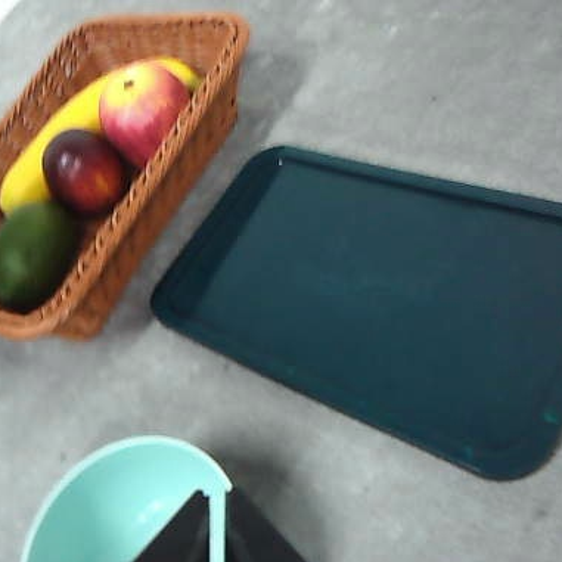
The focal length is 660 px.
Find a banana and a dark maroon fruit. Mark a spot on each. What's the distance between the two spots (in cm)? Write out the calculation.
Banana: pixel (27, 174), depth ≈ 51.4 cm
Dark maroon fruit: pixel (84, 170), depth ≈ 47.9 cm
Offset across the image ≈ 5.1 cm
Depth offset = 51.4 - 47.9 = 3.5 cm
Straight-line distance = √(offset across the image² + depth offset²) = √(5.1² + 3.5²) = 6.2 cm
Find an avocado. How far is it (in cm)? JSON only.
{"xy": [31, 252], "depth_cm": 46.3}
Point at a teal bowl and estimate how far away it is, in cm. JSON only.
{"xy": [105, 546], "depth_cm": 36.4}
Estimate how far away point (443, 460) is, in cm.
33.5
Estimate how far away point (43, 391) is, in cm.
47.0
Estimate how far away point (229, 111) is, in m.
0.509
